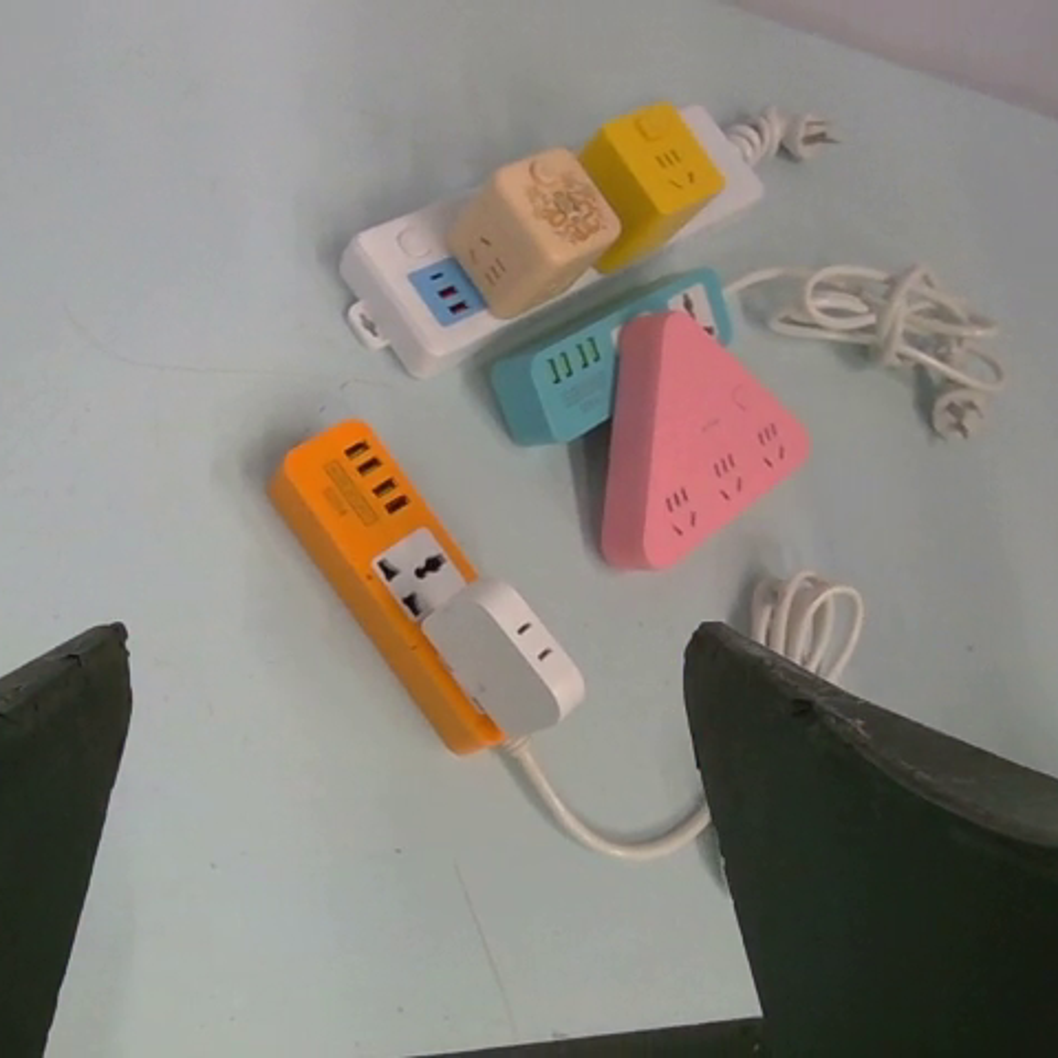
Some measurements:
Prompt: In image pixels, stepping by dx = x of the block seen at (527, 236) minus x of the pink triangular power strip seen at (708, 441) moves you which way, left or right?
Response: left

Prompt: In the horizontal range covered by the plug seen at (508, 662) and the pink triangular power strip seen at (708, 441), is the pink triangular power strip seen at (708, 441) at the left or right end?
Response: right

